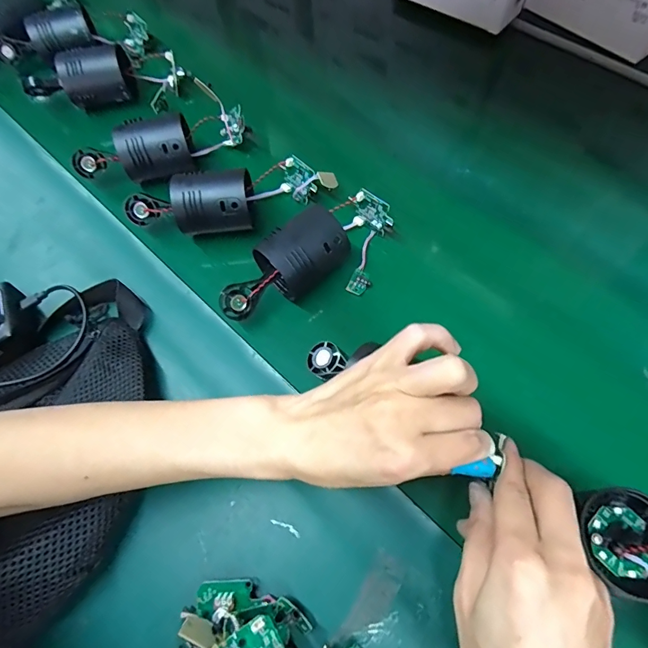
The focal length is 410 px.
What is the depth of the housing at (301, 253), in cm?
34.3
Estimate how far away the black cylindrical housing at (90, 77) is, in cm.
46.1
